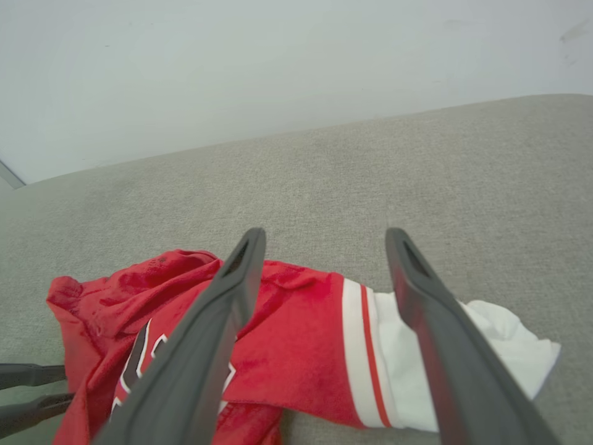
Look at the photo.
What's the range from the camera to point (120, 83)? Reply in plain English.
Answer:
About 660 millimeters.
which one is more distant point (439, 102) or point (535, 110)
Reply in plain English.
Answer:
Probably point (439, 102).
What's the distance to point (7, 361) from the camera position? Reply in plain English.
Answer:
That's 282 millimeters.
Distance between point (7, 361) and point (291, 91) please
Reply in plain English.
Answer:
Best guess: 573 millimeters.
